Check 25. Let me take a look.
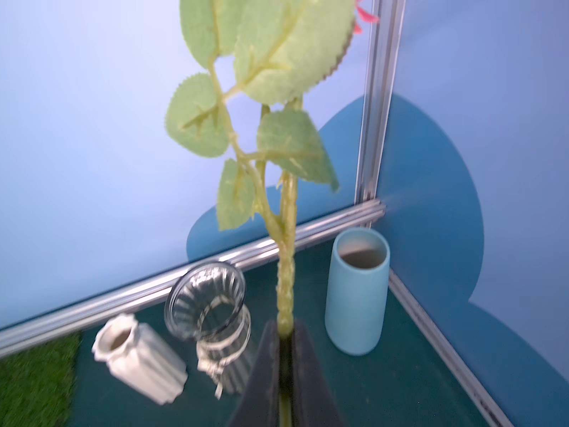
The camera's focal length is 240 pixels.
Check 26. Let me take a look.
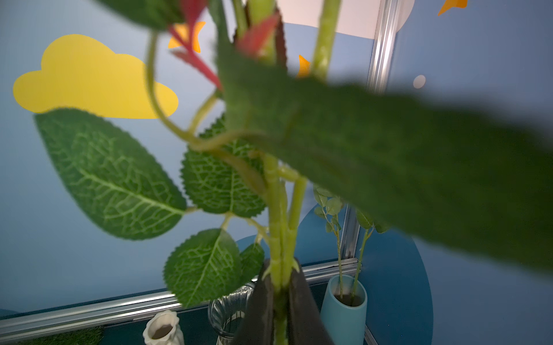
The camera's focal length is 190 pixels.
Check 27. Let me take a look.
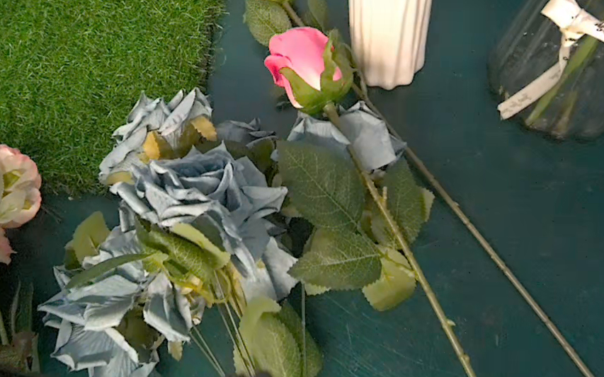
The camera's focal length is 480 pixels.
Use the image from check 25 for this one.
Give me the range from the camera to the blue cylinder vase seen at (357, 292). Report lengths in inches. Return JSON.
{"estimate_in": 12.3}

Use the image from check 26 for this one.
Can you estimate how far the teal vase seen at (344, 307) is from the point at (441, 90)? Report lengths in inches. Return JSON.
{"estimate_in": 16.6}

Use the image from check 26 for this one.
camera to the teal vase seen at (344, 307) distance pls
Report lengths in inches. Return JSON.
{"estimate_in": 14.0}

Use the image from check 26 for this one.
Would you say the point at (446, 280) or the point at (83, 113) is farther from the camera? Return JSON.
{"estimate": "point at (446, 280)"}

